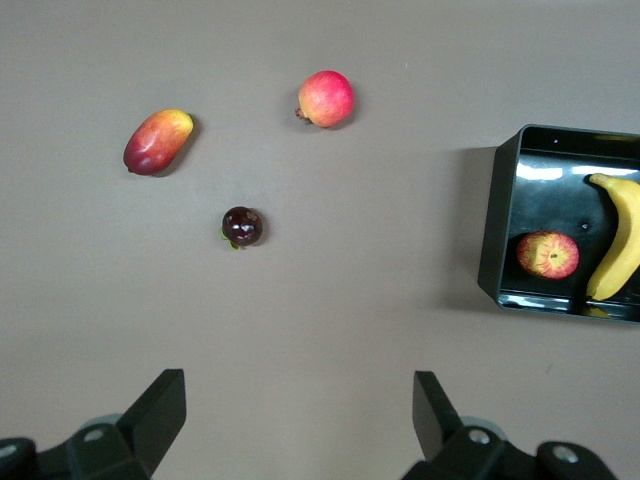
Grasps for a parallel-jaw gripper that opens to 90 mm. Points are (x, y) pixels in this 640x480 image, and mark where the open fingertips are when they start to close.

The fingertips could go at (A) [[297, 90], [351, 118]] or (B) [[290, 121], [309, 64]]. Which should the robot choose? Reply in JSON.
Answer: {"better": "A", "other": "slips"}

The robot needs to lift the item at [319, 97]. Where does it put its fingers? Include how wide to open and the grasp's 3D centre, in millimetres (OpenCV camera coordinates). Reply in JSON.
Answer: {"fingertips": [[295, 106], [356, 94]], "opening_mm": 90, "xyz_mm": [4, -208, 559]}

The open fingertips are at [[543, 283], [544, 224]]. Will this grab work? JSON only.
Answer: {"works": true}

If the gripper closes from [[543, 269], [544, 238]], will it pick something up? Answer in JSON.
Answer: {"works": false, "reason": "too_narrow"}

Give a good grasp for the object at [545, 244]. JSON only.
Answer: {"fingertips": [[536, 282], [550, 224]]}

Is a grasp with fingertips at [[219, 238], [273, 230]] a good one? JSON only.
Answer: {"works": true}

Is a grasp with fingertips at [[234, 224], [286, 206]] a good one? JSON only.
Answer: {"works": false, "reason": "finger_hits_object"}

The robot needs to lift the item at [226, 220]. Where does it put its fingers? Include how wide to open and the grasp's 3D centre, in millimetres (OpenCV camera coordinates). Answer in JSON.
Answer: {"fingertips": [[241, 200], [247, 252]], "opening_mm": 81, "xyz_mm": [-122, -28, 600]}

